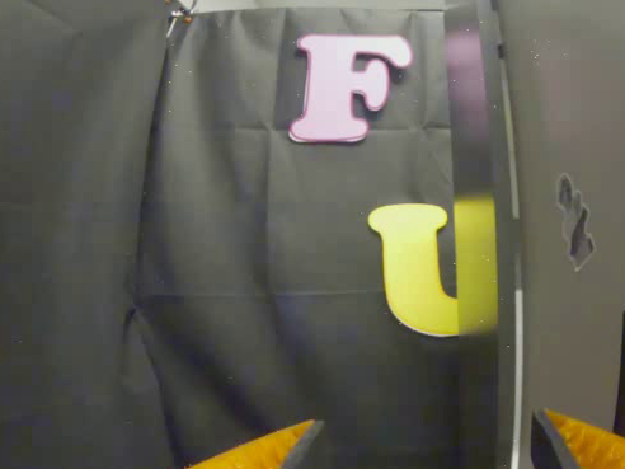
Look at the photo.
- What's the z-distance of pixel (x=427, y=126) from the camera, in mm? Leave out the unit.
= 909
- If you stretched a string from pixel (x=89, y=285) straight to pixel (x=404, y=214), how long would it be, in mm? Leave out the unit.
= 694
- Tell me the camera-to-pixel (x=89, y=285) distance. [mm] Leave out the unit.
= 710
